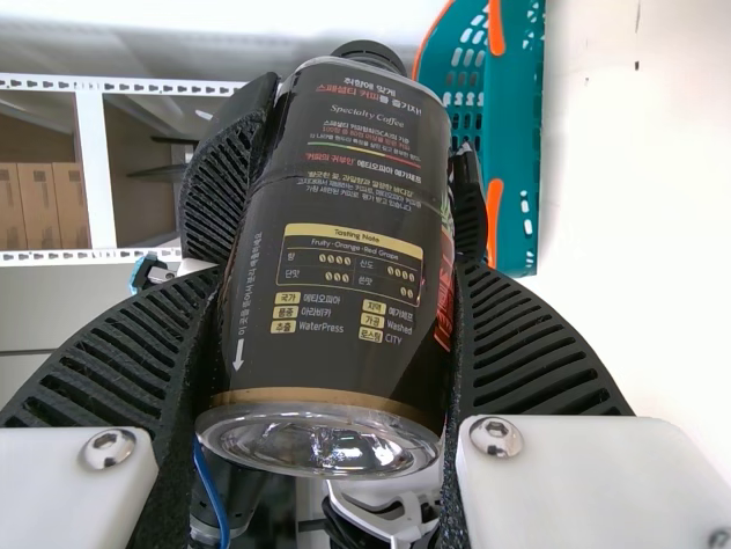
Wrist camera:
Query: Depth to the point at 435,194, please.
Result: 11.2cm
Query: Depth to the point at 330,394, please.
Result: 8.4cm
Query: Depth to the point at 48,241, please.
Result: 103.6cm
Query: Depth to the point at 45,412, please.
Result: 7.5cm
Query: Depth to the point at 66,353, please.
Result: 8.3cm
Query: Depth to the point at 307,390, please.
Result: 8.4cm
